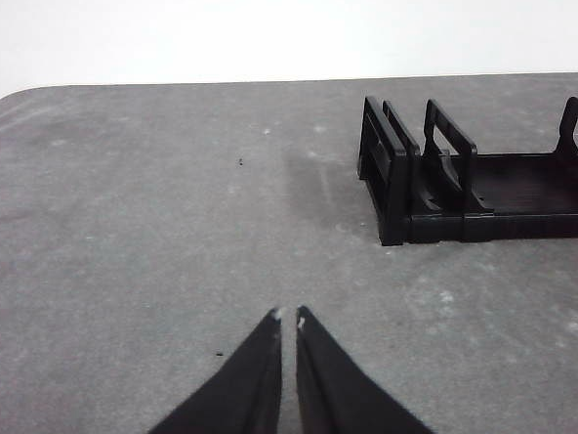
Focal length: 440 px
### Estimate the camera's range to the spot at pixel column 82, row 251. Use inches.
13.5 in.

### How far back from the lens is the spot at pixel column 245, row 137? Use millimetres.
521 mm.

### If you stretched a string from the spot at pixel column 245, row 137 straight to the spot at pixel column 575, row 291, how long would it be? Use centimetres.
36.0 cm.

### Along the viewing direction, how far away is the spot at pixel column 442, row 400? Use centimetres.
23.2 cm.

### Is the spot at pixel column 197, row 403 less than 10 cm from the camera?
Yes.

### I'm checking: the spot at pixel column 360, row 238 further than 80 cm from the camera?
No.

